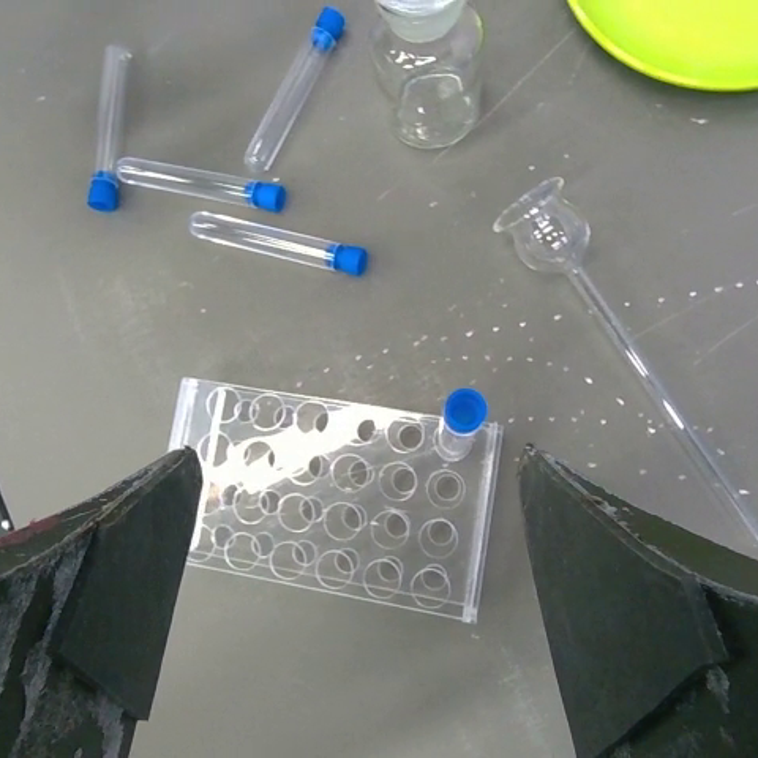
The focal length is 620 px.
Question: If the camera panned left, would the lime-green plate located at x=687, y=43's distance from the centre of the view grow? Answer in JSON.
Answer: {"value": "yes"}

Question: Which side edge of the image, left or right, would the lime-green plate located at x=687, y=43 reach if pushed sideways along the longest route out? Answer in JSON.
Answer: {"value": "left"}

